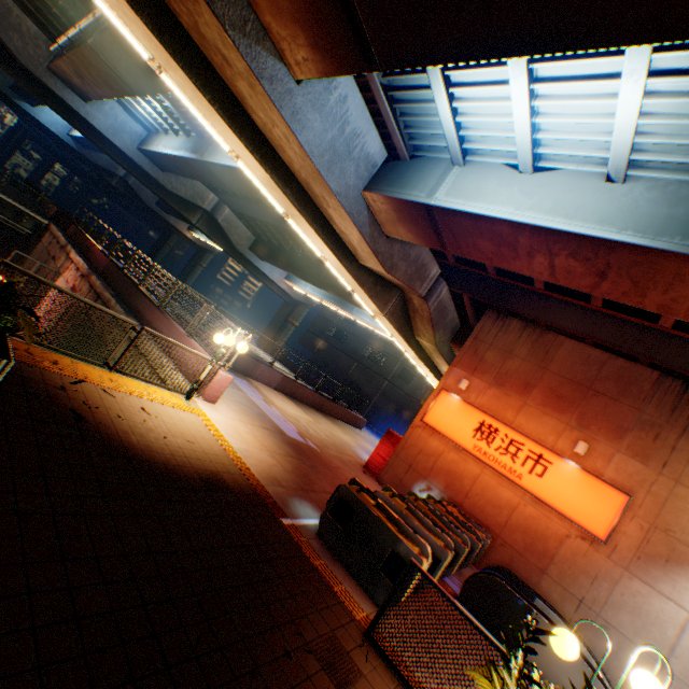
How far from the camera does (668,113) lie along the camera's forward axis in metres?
5.61

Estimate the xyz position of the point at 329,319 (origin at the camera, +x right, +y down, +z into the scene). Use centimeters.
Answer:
(-223, -387, 5275)

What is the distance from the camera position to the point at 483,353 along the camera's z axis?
1441 centimetres

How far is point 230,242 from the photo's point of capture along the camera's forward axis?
104 feet

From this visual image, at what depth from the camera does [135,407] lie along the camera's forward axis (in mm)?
6621

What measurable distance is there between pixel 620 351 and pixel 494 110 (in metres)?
9.88

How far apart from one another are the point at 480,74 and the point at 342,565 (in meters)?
9.76

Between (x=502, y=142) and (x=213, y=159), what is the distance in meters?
14.0

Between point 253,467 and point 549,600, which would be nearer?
point 253,467

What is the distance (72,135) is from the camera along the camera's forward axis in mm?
38438

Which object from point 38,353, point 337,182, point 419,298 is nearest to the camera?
point 38,353

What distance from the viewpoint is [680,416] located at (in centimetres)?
1070

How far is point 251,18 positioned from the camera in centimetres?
668

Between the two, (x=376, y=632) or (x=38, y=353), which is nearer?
(x=376, y=632)

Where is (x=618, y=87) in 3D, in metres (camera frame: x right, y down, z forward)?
(4.54, -4.26, 5.71)

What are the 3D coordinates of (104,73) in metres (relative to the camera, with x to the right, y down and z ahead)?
(-10.39, -11.75, 14.95)

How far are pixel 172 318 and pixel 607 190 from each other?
12649 millimetres

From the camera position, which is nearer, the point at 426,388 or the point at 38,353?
the point at 38,353

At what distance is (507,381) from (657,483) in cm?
515

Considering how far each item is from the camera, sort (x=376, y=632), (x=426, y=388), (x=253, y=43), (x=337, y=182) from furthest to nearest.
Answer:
(x=426, y=388), (x=337, y=182), (x=253, y=43), (x=376, y=632)

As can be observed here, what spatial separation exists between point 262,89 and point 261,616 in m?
9.28

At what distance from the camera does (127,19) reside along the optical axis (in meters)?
6.96

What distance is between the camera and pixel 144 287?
1452 cm
